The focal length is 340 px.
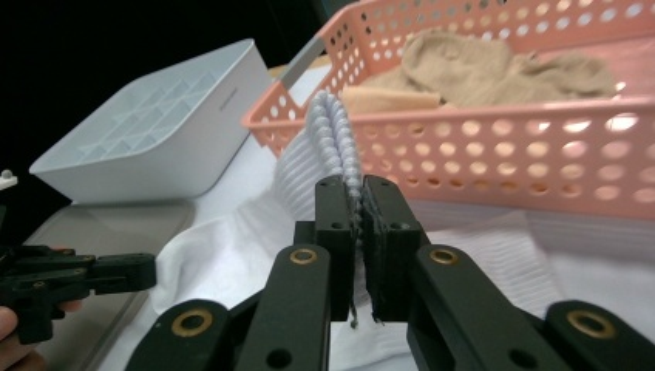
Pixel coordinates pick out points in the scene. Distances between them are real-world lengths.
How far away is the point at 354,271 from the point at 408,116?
121 mm

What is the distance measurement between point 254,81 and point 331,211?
1.309ft

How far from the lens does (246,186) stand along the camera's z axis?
14.06 inches

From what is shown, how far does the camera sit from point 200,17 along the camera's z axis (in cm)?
127.0

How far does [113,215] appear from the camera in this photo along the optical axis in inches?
17.06

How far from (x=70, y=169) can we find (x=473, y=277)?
1.574 feet

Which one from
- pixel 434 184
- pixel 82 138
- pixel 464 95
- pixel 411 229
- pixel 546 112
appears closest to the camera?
pixel 411 229

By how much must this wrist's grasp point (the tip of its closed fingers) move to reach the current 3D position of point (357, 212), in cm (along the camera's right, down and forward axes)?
(0.0, 0.1, -1.5)

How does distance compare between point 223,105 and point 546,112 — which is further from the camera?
point 223,105

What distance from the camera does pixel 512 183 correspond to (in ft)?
0.64

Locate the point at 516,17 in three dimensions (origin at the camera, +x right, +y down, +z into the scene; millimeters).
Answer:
(171, -151, 299)

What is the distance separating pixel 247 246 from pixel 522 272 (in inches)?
7.63

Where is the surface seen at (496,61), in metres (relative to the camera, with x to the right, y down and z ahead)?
(0.153, -0.112, 0.300)

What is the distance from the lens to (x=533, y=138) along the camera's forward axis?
0.16 metres

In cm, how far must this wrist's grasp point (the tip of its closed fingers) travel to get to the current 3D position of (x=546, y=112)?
10.3

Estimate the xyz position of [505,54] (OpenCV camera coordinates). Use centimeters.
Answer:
(16.1, -11.7, 30.0)

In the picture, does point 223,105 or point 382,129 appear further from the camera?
point 223,105

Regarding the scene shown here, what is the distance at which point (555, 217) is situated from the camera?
0.20m

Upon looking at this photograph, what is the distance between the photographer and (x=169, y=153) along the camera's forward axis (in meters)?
0.34

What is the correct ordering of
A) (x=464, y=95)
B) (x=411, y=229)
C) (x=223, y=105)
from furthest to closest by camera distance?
1. (x=223, y=105)
2. (x=464, y=95)
3. (x=411, y=229)

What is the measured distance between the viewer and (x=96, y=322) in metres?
0.29

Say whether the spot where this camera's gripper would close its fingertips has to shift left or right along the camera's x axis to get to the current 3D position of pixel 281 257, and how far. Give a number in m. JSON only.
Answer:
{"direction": "left", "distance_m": 0.018}

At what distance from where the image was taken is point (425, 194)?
0.772ft

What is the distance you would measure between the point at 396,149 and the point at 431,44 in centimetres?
17.7

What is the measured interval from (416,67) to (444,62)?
27 millimetres

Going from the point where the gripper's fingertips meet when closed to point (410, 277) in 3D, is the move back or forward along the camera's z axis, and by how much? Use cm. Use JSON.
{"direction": "back", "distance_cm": 3.9}
